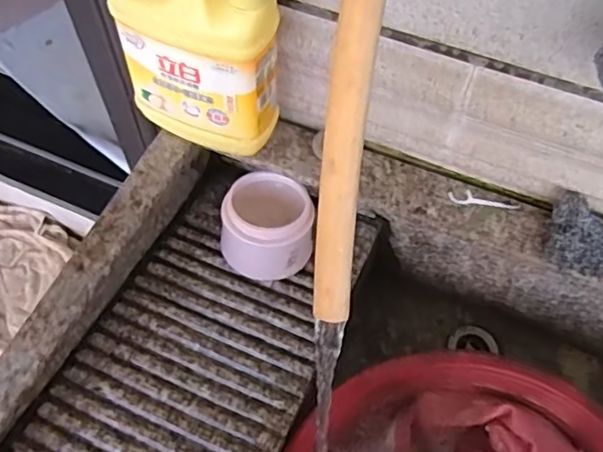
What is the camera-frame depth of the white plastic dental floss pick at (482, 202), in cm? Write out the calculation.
Edges: (447, 198), (520, 205)
Actual span across the view ~ 7.2 cm
Span in the image = sqrt((520 - 447)**2 + (205 - 198)**2) = 73 px
Focal length ~ 620 px
Depth = focal length * actual span / span in the image = 620 * 7.2 / 73 = 61.2 cm
